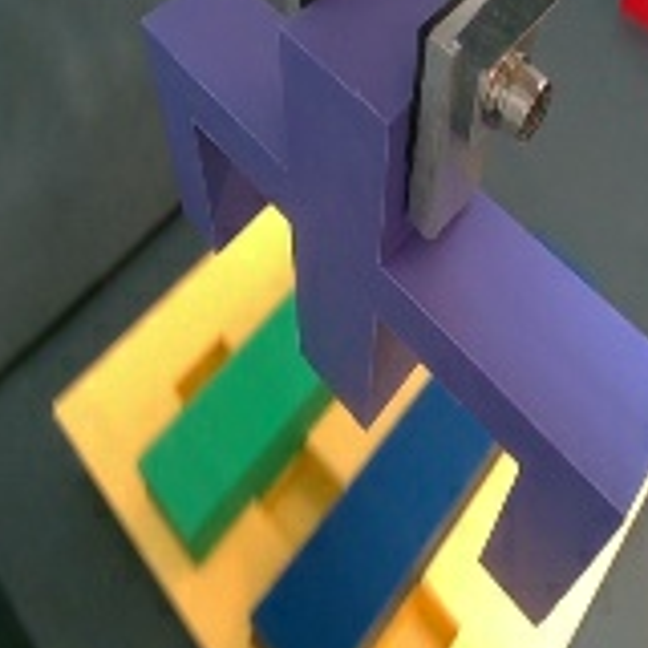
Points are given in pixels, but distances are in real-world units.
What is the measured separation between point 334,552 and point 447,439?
0.062 metres

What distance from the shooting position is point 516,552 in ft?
0.554

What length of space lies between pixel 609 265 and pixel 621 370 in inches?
12.30

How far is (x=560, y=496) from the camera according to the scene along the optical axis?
13.7 centimetres

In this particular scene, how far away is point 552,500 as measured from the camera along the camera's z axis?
0.462ft

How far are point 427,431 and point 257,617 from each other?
0.092 metres

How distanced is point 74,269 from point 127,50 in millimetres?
112

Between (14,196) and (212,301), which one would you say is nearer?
(212,301)

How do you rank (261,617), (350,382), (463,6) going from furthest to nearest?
(261,617), (350,382), (463,6)

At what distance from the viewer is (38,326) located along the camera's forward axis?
394mm

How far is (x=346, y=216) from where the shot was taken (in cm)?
14.7

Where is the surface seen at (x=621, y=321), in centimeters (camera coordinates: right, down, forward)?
(6.7, 0.0, 14.0)

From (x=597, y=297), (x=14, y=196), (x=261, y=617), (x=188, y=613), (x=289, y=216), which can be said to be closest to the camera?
(x=597, y=297)

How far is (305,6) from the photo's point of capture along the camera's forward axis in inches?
5.27

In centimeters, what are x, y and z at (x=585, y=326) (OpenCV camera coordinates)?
(5.8, 0.0, 14.0)

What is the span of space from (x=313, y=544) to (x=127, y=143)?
25.0cm

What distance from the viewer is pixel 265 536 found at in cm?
29.3

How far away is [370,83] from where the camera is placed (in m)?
0.123

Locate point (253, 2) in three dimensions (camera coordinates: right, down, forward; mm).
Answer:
(-21, -73, 187)

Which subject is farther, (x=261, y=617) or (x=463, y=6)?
(x=261, y=617)

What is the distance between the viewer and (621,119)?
476 mm

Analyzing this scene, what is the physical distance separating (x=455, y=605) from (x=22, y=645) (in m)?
0.208

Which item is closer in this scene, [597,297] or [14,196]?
[597,297]
